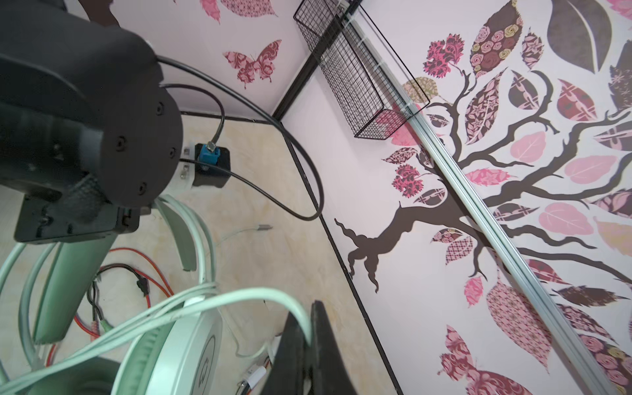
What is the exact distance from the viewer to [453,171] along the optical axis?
49.2 cm

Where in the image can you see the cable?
(205,304)

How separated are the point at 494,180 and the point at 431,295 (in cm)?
31.6

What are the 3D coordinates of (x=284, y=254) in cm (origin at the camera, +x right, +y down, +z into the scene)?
(-6.2, 17.7, 62.1)

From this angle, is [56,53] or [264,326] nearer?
[56,53]

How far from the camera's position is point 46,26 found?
0.08 metres

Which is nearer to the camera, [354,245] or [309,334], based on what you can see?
[309,334]

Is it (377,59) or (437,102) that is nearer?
(437,102)

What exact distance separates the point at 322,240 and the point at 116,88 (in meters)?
0.69

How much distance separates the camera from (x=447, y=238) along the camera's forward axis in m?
0.55

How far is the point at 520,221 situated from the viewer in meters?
0.45

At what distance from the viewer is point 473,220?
0.51m

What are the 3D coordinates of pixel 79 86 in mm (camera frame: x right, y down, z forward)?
(-74, -31, 72)

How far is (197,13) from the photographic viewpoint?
518 mm

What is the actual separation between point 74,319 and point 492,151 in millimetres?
811

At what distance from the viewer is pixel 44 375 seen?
169mm

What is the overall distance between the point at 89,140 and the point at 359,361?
72.5 cm

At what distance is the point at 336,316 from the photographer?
624mm
